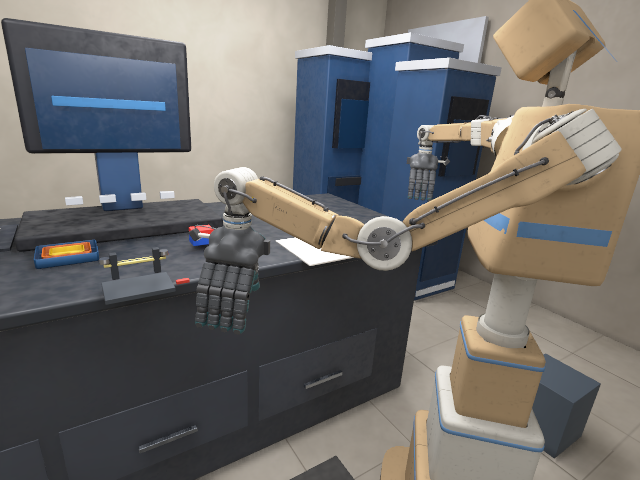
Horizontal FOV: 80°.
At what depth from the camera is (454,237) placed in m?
3.100

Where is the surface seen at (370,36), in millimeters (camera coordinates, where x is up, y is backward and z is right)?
(2237, -4164, 555)

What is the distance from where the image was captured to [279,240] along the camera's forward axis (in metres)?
1.590

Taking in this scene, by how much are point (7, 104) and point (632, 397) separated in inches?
177.16

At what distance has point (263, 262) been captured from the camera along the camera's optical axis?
1381 millimetres

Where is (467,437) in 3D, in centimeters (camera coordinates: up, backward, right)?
(-51.9, -99.5, 38.7)

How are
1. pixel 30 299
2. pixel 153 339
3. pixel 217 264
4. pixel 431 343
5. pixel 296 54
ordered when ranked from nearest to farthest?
pixel 217 264
pixel 30 299
pixel 153 339
pixel 431 343
pixel 296 54

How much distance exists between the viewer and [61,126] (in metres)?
1.455

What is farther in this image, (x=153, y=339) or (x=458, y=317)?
(x=458, y=317)

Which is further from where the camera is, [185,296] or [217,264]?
[185,296]

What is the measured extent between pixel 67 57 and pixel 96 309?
97.6 cm

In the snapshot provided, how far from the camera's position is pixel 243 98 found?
3634 mm

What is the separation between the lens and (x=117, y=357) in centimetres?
119.8

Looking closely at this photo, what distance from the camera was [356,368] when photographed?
6.083 feet

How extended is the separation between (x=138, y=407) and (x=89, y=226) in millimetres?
702

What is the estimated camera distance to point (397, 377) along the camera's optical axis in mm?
2073

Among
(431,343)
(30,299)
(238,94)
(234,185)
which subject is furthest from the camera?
(238,94)

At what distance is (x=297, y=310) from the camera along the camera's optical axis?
153.8 centimetres

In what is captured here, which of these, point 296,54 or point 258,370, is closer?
point 258,370

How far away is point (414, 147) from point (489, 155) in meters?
0.958

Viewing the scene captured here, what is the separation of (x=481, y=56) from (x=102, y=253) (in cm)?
331.2

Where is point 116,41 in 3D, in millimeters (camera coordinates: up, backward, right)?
(773, -1475, -792)

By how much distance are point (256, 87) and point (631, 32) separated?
289.4 centimetres
